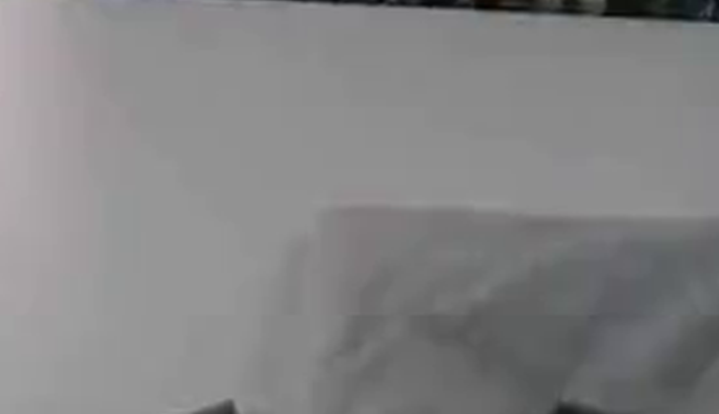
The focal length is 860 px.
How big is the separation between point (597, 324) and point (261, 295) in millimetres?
109

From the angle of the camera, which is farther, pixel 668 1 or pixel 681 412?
pixel 668 1

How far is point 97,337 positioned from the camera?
258 millimetres

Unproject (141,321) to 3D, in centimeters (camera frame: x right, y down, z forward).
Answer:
(-6.7, 3.6, 26.5)

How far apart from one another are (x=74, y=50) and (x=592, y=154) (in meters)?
0.265

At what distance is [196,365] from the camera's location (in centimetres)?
25.1

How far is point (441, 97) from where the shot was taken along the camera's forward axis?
1.423ft

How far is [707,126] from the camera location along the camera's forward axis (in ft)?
1.423

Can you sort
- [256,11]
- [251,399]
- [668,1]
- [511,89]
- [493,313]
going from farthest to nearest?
[668,1] → [256,11] → [511,89] → [493,313] → [251,399]

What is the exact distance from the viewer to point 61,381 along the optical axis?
0.240 m

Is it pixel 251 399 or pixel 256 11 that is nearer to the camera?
pixel 251 399

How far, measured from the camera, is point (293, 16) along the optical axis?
0.514 meters

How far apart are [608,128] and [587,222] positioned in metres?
0.118

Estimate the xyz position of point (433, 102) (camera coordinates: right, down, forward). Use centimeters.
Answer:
(3.7, -5.1, 42.7)

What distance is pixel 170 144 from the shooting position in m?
0.368

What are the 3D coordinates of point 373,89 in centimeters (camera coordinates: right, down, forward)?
(0.7, -5.9, 43.6)

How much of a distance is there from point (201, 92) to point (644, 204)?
21.0 centimetres

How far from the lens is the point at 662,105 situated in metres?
0.452

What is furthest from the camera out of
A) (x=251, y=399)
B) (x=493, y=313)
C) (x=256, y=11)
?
(x=256, y=11)

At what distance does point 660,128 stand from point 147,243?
0.853 ft

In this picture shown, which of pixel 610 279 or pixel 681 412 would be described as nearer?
pixel 681 412

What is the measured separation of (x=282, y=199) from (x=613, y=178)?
0.146 metres

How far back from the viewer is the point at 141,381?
0.797 feet
